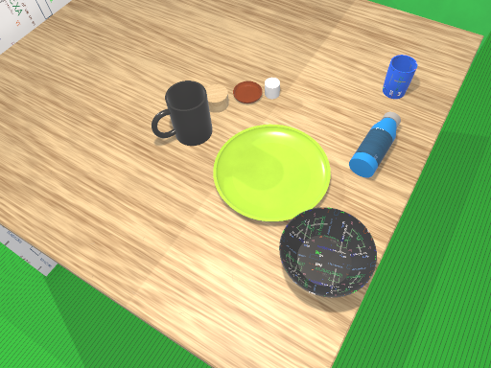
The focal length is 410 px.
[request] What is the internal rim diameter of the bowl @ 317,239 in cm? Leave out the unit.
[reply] 13
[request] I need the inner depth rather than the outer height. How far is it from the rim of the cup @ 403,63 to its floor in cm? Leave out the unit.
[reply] 6
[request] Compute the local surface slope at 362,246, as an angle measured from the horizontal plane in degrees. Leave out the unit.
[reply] 54
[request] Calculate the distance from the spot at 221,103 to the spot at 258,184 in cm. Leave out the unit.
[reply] 18
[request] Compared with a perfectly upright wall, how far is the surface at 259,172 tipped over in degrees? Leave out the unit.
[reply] 90
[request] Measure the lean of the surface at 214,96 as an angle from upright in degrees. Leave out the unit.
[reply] 90
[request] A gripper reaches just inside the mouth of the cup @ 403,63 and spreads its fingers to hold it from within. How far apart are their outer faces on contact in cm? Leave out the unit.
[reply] 4
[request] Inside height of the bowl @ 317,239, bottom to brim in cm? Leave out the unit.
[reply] 4
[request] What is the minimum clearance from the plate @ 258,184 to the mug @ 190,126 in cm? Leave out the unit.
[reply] 4
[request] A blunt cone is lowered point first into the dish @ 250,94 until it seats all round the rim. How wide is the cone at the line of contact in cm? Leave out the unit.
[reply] 5
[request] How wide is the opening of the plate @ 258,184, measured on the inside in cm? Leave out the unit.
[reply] 18
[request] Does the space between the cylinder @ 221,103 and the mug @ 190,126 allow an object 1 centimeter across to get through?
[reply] Yes.
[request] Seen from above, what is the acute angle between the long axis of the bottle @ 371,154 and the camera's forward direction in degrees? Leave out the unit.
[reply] 37
